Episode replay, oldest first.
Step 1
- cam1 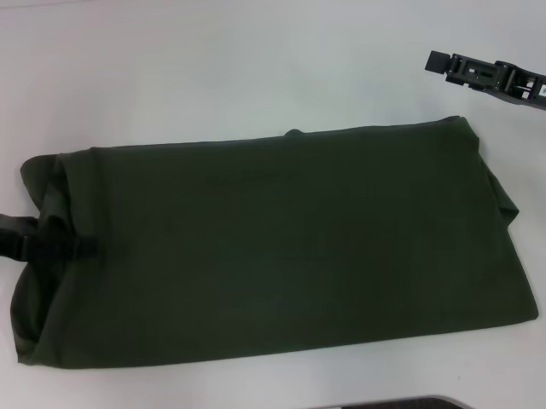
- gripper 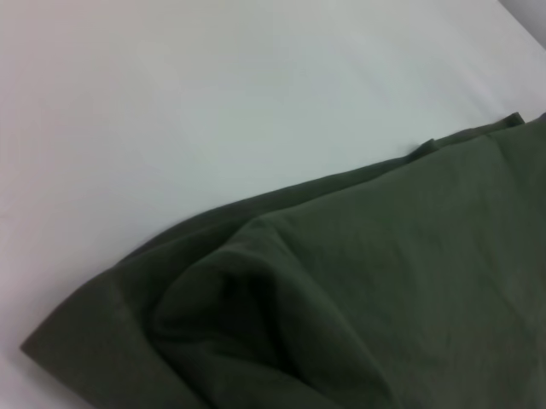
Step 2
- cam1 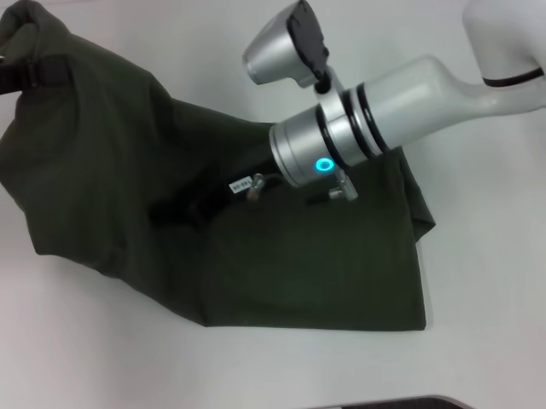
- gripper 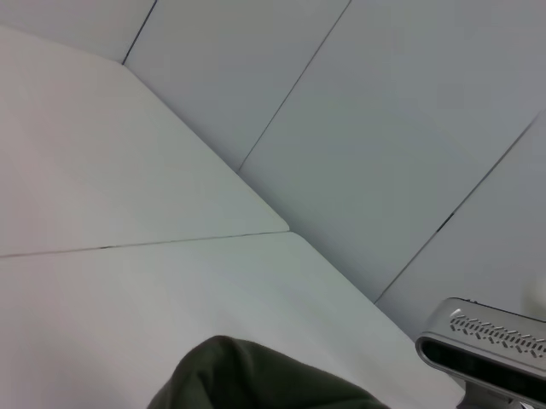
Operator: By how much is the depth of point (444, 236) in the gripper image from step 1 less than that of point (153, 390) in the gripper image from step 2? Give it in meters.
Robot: 0.142 m
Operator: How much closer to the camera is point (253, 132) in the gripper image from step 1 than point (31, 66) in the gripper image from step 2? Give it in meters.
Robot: 0.573 m
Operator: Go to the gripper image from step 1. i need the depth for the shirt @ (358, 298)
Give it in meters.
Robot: 0.248 m
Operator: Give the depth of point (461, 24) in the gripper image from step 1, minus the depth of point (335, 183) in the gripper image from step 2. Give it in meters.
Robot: -0.362 m
